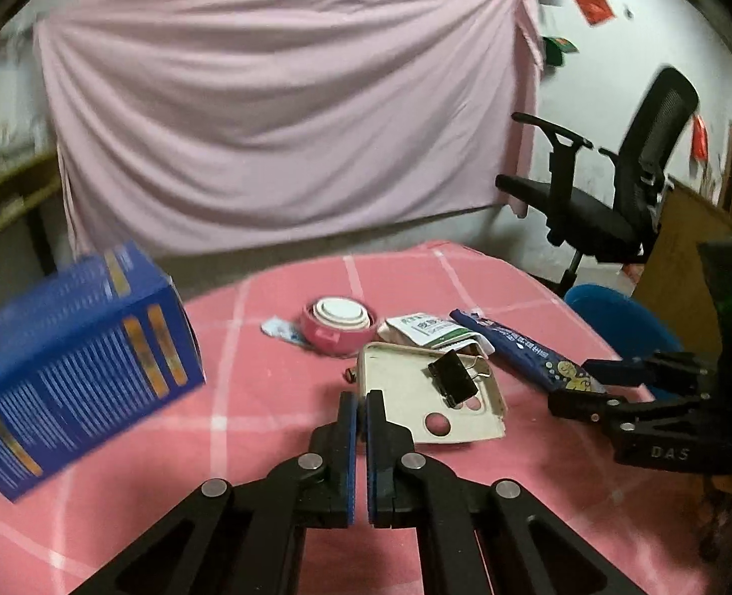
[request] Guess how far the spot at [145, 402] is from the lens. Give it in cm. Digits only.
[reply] 14
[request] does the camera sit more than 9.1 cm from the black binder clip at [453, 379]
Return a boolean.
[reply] True
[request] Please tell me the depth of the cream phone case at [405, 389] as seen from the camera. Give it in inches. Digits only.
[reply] 6
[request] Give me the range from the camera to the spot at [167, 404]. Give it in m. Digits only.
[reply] 0.15
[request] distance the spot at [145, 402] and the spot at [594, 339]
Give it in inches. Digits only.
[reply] 14
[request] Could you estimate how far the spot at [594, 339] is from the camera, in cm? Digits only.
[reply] 23
